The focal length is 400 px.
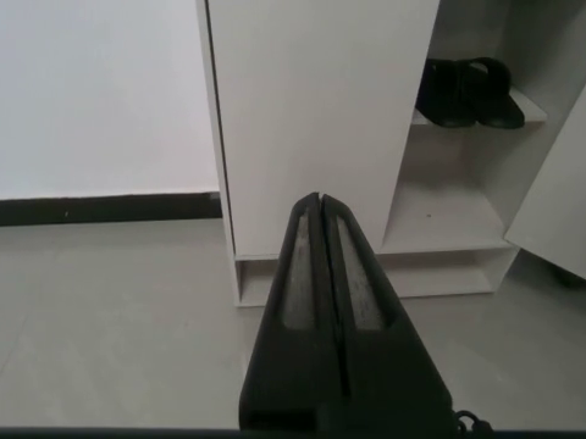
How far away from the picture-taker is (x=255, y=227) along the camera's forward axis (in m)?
0.675

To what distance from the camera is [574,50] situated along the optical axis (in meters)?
0.615

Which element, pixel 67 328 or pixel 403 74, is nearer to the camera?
pixel 403 74

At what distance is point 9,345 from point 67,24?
62.3 cm

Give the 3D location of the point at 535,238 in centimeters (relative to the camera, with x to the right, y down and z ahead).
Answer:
(44.5, 3.5, 73.2)

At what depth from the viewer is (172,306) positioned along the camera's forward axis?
2.733 ft

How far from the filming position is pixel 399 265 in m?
0.893

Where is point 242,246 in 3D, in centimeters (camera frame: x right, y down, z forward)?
(-9.1, 4.9, 70.0)

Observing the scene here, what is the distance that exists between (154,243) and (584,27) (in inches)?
36.10

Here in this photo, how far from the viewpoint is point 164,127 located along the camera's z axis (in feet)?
2.831

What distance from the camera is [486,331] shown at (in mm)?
816

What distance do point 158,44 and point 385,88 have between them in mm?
465

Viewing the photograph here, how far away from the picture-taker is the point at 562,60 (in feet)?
2.105

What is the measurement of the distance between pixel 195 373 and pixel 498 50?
0.878m

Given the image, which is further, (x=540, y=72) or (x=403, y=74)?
(x=540, y=72)

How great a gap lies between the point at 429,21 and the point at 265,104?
0.224 meters

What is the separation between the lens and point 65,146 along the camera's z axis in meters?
0.870

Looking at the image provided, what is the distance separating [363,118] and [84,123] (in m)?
0.613

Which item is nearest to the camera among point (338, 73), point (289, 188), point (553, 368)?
point (338, 73)

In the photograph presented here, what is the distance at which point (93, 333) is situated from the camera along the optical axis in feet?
2.566

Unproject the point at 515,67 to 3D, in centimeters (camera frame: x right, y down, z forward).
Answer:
(42.4, -29.0, 76.3)

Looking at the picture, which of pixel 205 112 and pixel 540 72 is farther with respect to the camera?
pixel 205 112

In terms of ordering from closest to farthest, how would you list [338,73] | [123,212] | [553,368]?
[338,73] → [553,368] → [123,212]
